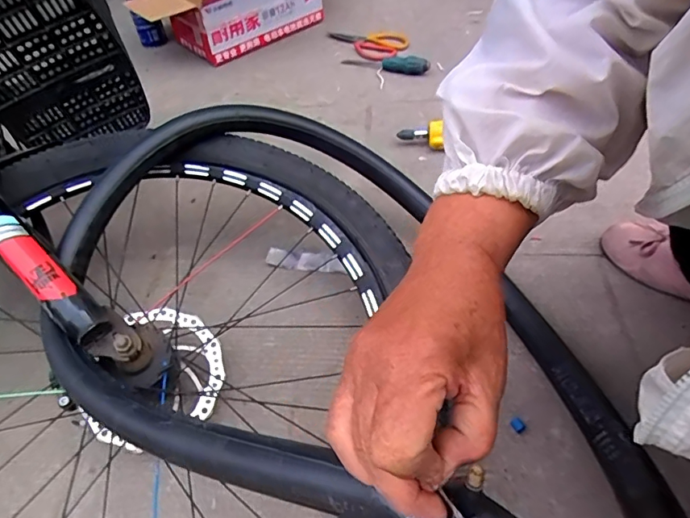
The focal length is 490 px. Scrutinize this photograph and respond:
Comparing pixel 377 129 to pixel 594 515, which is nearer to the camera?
pixel 594 515

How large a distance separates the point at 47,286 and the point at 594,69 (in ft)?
1.49

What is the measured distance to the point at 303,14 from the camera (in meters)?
1.11

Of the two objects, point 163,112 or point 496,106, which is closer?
point 496,106

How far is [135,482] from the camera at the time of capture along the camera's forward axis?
48.0 cm

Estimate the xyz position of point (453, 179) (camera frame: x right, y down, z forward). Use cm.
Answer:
(6.2, -4.6, 28.7)

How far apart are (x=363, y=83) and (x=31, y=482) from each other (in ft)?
2.71

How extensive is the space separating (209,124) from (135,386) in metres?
0.31

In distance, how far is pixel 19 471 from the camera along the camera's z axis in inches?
19.21

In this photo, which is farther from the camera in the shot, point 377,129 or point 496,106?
point 377,129

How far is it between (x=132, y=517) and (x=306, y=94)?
0.77 meters

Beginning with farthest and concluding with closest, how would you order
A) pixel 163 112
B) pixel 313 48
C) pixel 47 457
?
pixel 313 48 → pixel 163 112 → pixel 47 457

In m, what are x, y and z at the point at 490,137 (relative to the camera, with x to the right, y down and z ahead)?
(0.082, -0.068, 0.279)

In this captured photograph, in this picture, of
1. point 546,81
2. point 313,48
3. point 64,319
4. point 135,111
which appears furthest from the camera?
point 313,48

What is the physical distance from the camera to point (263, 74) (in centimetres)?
99.3

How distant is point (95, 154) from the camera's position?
1.860ft

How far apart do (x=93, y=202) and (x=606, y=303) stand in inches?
23.45

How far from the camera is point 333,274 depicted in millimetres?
653

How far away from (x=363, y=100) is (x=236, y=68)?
305mm

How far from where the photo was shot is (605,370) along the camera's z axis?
0.54 m

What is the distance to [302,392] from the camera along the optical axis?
0.54 meters

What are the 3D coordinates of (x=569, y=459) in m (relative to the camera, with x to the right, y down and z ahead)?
(0.216, 0.194, 0.484)

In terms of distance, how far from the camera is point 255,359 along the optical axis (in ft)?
1.88
